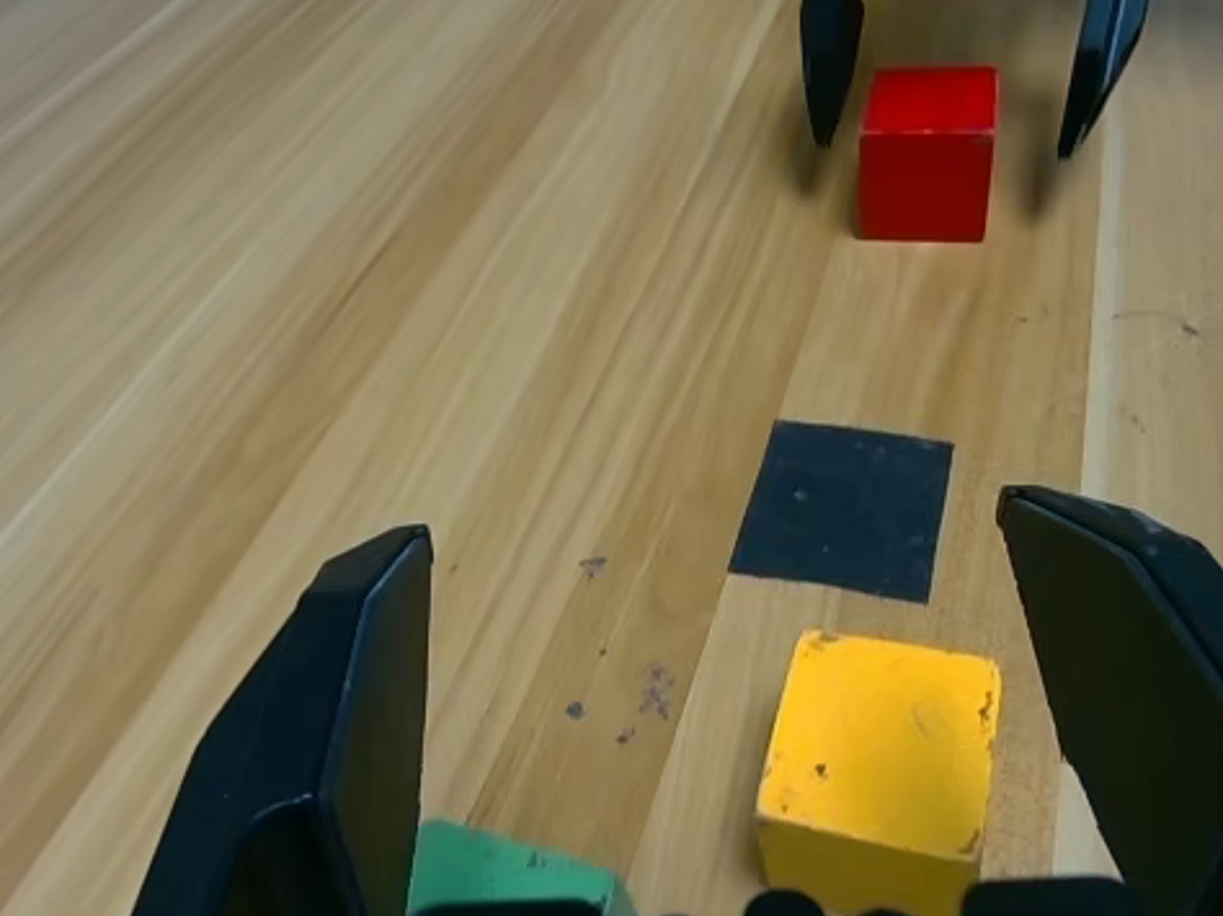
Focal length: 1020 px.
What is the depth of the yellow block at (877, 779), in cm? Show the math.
Physical size ≈ 3.8 cm
Edge pixels: (765, 760), (987, 799)
Size in the image = √((987 - 765)² + (799 - 760)²) = 225 px
Depth = focal length · physical size / size in the image = 1020 · 3.8 / 225 = 17.2 cm
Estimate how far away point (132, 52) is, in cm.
51.2
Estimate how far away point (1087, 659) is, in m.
0.103
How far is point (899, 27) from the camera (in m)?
0.422
